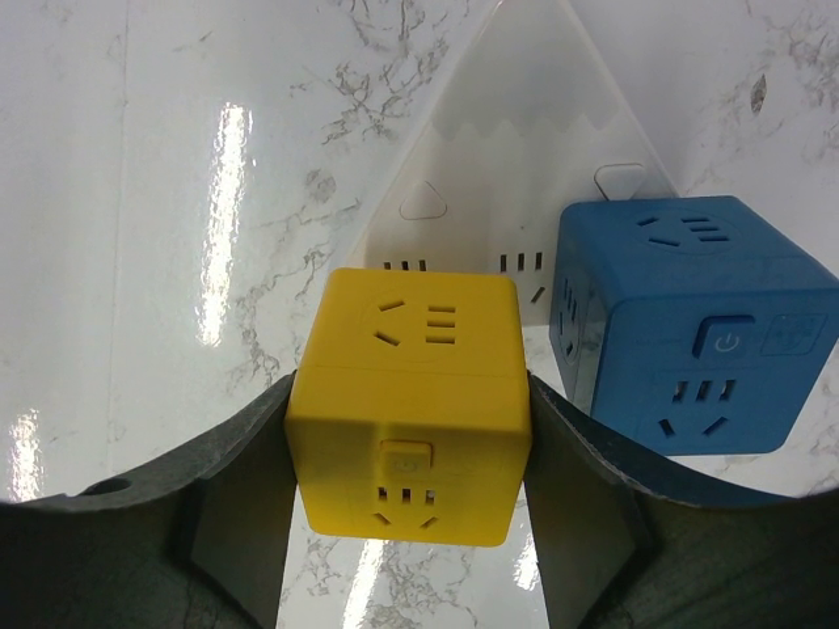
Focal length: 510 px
How wide is the yellow cube block at column 409, row 416, so I know how far to open the claw?
Just about 57 mm.

Where along the depth axis is the white triangular holder, counting from the camera?
The depth is 161 mm.

Tell me how far into the scene the blue cube block at column 695, row 321 sits, measured from the camera.
That's 126 mm.

depth of the yellow cube block at column 409, row 416
Depth: 119 mm.

